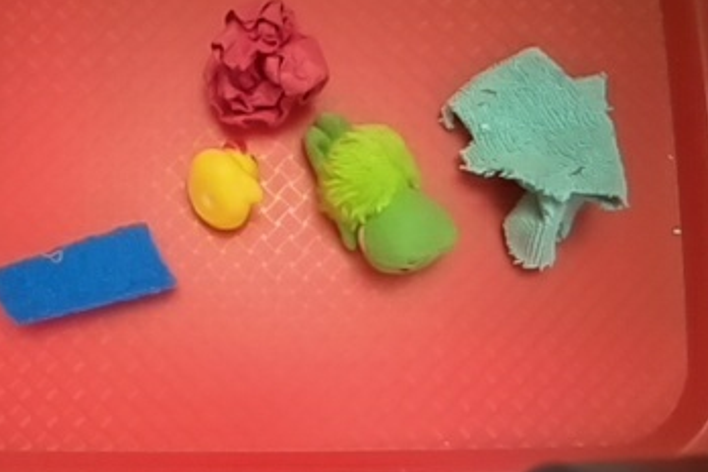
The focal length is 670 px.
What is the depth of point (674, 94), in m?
0.299
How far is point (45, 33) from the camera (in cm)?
29.8
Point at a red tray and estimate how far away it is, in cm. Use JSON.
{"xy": [251, 440], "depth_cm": 28.9}
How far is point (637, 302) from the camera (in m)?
0.296
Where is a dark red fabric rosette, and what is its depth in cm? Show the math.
Pixel: (261, 62)
Edges: (231, 10), (286, 121)
Size in pixels = sqrt((286 - 231)^2 + (121 - 10)^2) = 124 px
Real size: about 5.0 cm
Distance from the camera = focal length * real size / size in pixels = 670 * 5.0 / 124 = 27.0 cm
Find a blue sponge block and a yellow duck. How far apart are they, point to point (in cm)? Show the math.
Blue sponge block: pixel (80, 275), depth: about 27.7 cm
Yellow duck: pixel (224, 188), depth: about 27.6 cm
Gap across the image: about 7.0 cm
Depth gap = 27.7 - 27.6 = 0.1 cm
Straight-line distance = sqrt(gap across the image^2 + depth gap^2) = sqrt(7.0^2 + 0.1^2) = 7.0 cm
